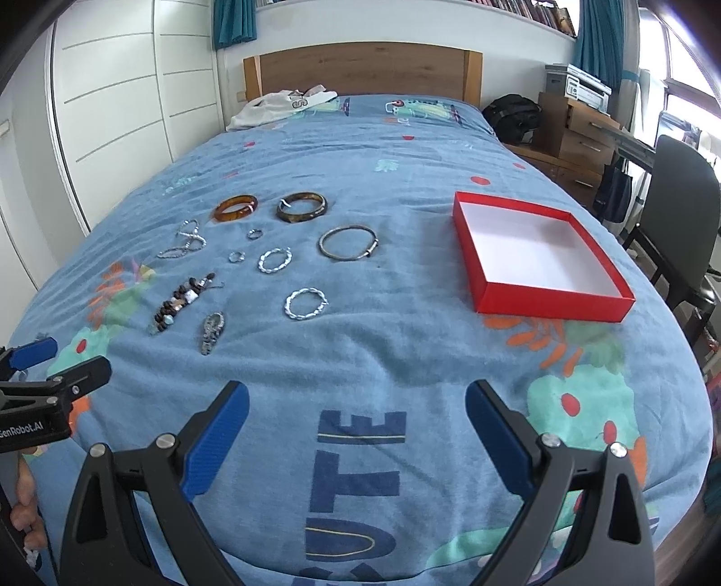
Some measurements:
Question: I need to know which is nearer the camera, the surface at (276, 131) or the surface at (160, 243).
Answer: the surface at (160, 243)

Question: What's farther from the viewpoint: the surface at (366, 225) or the surface at (541, 155)?
Answer: the surface at (541, 155)

Question: How far is the surface at (541, 155) away from the surface at (276, 131)? (in meters)
Answer: about 1.449 metres

Question: Is the surface at (392, 157) nearer the camera than the surface at (355, 406), or is it the reverse?
Answer: the surface at (355, 406)

